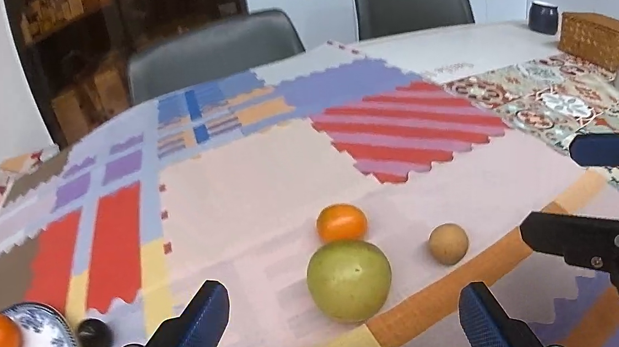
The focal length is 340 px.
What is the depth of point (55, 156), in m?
0.455
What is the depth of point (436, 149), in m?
0.330
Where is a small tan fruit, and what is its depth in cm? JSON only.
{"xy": [448, 243], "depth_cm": 21.0}
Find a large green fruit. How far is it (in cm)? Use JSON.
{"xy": [348, 281], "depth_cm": 17.2}
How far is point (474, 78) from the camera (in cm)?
47.7
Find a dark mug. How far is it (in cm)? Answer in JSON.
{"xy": [544, 15], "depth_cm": 70.0}
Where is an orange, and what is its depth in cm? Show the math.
Location: (341, 222)
Opposite edges: (316, 225), (367, 220)
Apparent size = √((367 - 316)² + (225 - 220)²) = 51 px
Physical size ≈ 3.6 cm
Depth = focal length · physical size / apparent size = 340 · 3.6 / 51 = 24.0 cm
